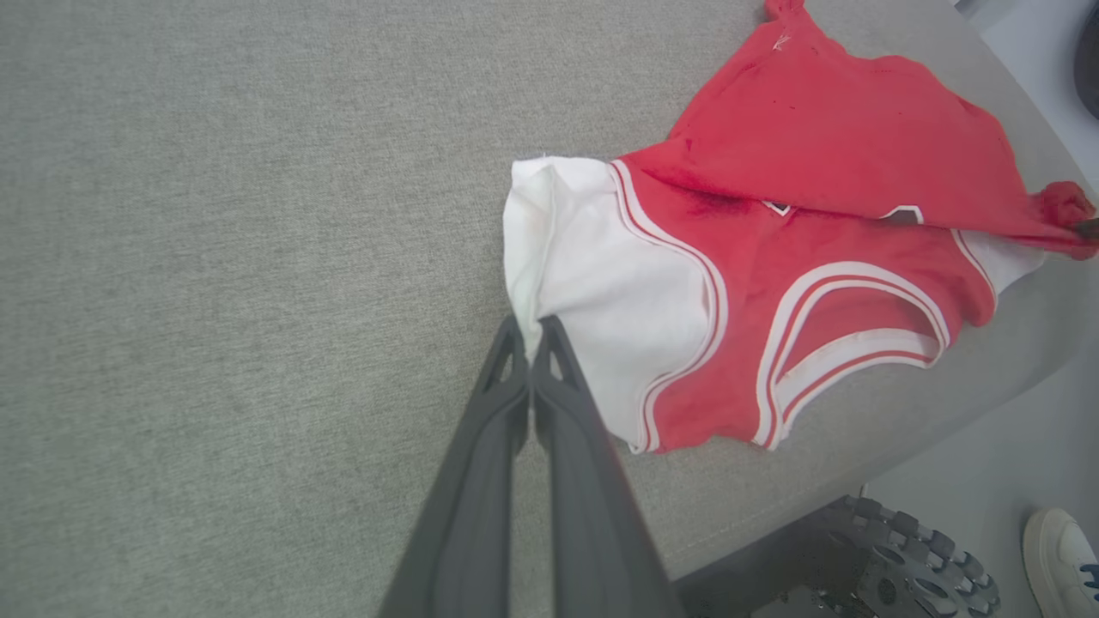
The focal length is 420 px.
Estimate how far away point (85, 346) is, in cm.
15.2
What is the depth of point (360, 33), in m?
0.23
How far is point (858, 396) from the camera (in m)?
0.24
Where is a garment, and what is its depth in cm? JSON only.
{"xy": [753, 260], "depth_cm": 22.8}
